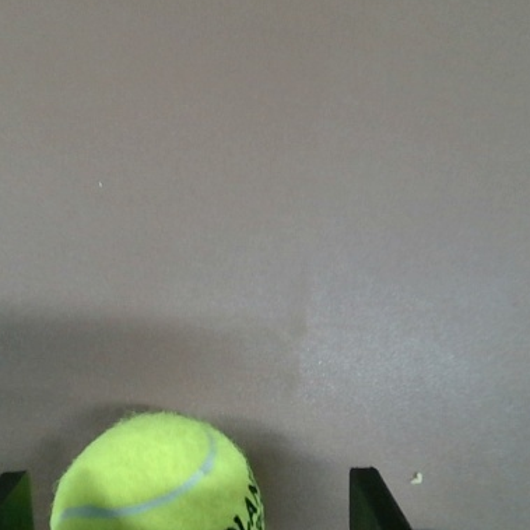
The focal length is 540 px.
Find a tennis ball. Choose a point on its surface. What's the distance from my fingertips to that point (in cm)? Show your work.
Where the fingertips would meet: pixel (191, 483), depth ~ 16.4 cm
Tennis ball: pixel (157, 522), depth ~ 14.7 cm
Ahead = object depth - fingertip depth = 14.7 - 16.4 = -1.7 cm
Right of the fingertips ~ -0.8 cm
Down from the fingertips ~ 0.5 cm
Total distance = sqrt(ahead**2 + right**2 + down**2) = sqrt((-1.7)**2 + (-0.8)**2 + 0.5**2) = 1.9 cm
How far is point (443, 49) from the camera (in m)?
0.234
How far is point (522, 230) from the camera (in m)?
0.223
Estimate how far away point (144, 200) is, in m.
0.222
